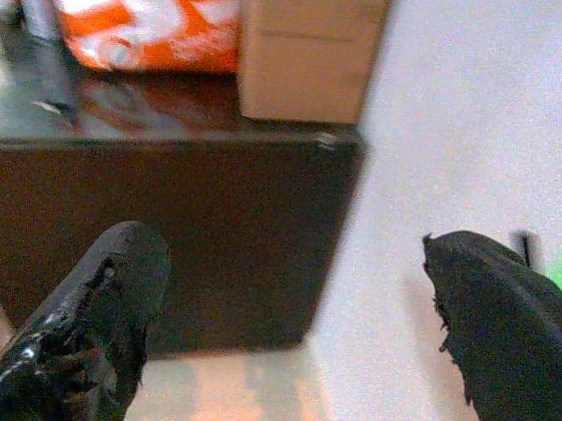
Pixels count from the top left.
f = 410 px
The spot at x=452, y=193 lies at roughly 0.380 m from the camera.
Looking at the spot at x=318, y=64 and the spot at x=181, y=365, the one further back is the spot at x=181, y=365.
In this image, the depth of the spot at x=365, y=186 is roughly 0.555 m.
Comparing the spot at x=15, y=318 and the spot at x=101, y=298, the more distant object is the spot at x=15, y=318.
